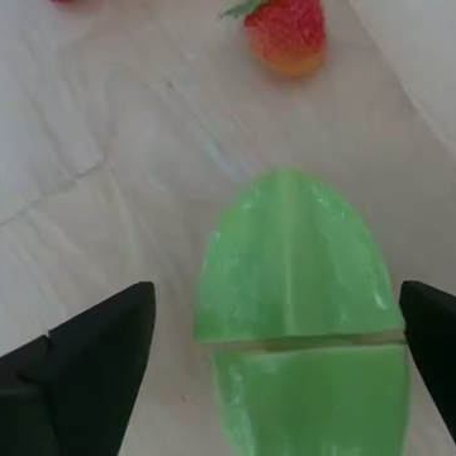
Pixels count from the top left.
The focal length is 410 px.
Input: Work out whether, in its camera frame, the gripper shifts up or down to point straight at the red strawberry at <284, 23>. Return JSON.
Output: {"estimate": "up"}
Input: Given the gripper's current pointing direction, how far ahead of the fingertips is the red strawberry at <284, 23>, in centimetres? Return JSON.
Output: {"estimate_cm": 3.4}
